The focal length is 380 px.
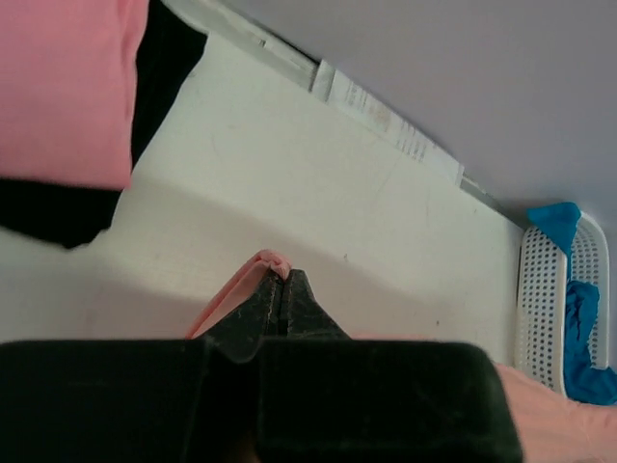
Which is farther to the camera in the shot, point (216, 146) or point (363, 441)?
point (216, 146)

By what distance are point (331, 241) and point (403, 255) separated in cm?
13.0

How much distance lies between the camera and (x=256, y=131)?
386 mm

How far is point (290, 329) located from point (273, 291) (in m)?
0.03

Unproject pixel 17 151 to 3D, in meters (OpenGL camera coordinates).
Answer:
(-0.174, 0.051, -0.230)

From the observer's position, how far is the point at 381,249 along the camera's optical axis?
0.49 meters

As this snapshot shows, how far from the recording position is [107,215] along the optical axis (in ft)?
0.92

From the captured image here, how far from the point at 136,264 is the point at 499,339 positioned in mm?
615

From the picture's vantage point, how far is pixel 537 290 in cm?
66.2

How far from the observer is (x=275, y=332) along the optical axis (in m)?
0.09

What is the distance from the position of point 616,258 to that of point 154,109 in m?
0.93

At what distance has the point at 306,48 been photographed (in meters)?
0.44

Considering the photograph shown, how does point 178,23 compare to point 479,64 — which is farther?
point 479,64

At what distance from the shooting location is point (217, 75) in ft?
1.19

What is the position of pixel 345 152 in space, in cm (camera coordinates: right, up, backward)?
(5.4, 10.0, -45.8)

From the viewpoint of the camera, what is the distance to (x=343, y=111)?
472 millimetres

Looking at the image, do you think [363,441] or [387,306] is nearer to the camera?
[363,441]

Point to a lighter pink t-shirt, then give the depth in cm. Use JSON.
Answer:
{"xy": [63, 86], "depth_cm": 24.3}

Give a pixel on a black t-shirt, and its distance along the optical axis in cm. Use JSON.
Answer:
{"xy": [49, 207], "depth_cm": 25.3}
